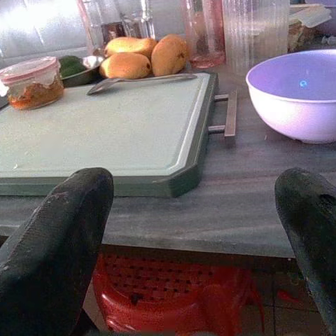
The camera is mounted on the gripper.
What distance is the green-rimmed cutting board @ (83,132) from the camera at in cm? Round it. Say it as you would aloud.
thirty-five centimetres
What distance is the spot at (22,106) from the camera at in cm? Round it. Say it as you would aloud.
forty-five centimetres
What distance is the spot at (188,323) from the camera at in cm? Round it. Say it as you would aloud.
forty-four centimetres
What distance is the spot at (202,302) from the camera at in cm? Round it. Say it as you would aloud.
forty-three centimetres
